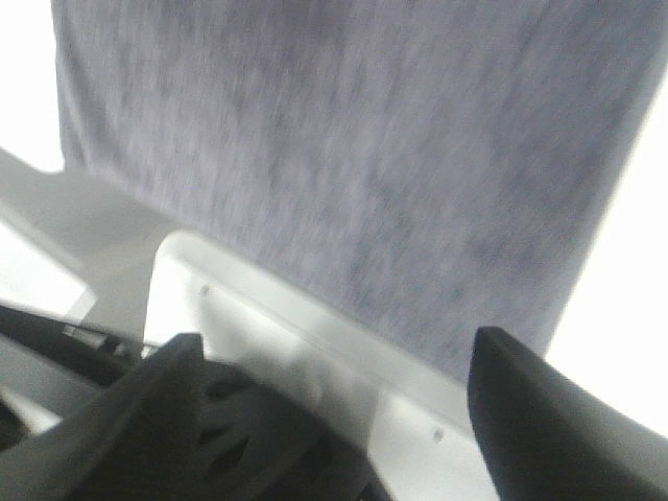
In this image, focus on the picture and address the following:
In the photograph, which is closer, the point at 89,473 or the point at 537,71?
the point at 89,473

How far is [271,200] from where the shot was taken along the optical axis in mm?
288

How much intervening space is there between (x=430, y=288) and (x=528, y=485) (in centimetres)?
17.3

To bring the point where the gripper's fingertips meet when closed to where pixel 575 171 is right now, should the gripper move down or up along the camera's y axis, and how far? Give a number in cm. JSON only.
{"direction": "up", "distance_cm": 5.6}

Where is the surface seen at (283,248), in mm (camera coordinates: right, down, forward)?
(-29, 9, 295)

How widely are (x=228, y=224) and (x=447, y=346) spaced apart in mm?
141

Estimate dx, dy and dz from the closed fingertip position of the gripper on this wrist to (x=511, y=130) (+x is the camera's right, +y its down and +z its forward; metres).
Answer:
(0.075, -0.074, 0.101)

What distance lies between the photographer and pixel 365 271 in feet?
0.907

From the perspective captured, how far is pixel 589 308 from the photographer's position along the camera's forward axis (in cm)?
23.2

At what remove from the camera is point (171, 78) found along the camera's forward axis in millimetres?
292

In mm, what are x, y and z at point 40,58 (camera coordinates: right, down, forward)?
(-189, -111, 338)

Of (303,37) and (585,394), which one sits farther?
(303,37)

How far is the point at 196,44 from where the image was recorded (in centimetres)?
27.7

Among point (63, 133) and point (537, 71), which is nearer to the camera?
point (537, 71)

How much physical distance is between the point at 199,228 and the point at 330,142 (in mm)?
107

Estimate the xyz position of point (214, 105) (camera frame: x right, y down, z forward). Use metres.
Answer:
(-0.065, -0.069, 0.285)

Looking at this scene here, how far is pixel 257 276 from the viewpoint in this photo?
307 millimetres

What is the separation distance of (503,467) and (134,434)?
6.8 centimetres

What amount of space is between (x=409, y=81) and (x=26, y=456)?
20.4 centimetres

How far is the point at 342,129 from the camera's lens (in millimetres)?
256

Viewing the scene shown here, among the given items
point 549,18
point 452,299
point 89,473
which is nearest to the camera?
point 89,473

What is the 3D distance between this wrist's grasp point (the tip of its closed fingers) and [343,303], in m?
0.169

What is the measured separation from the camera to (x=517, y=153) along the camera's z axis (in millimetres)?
224

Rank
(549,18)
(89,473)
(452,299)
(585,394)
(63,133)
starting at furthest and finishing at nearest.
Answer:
1. (63,133)
2. (452,299)
3. (549,18)
4. (585,394)
5. (89,473)

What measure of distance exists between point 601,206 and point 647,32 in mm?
67

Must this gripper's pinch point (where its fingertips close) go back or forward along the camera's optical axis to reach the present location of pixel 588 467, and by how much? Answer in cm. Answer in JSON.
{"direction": "back", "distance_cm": 5.0}

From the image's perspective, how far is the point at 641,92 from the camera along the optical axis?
19.7 cm
